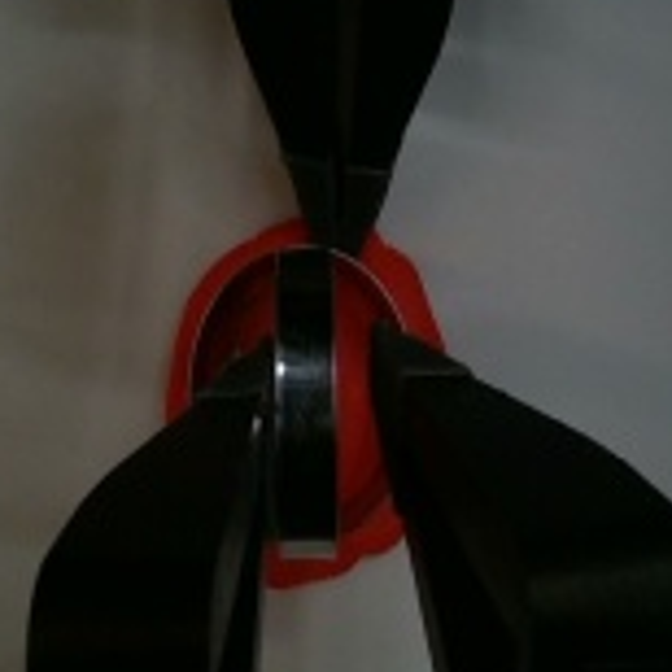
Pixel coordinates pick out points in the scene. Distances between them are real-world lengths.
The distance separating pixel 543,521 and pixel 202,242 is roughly 0.128 m.
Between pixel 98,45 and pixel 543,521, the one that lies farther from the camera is pixel 98,45.
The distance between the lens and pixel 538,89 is 0.191 m.
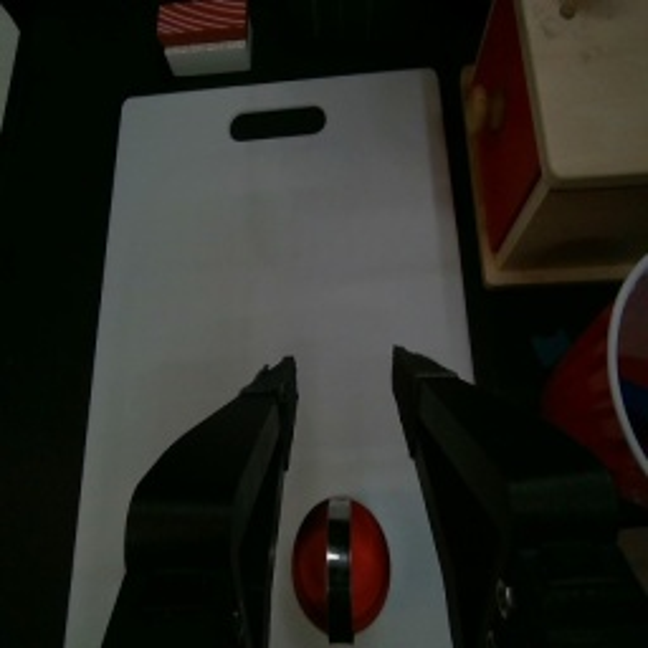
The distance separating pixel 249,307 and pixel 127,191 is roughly 0.123 m.
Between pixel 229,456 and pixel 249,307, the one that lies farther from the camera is pixel 249,307.
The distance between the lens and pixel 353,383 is 0.262 m.
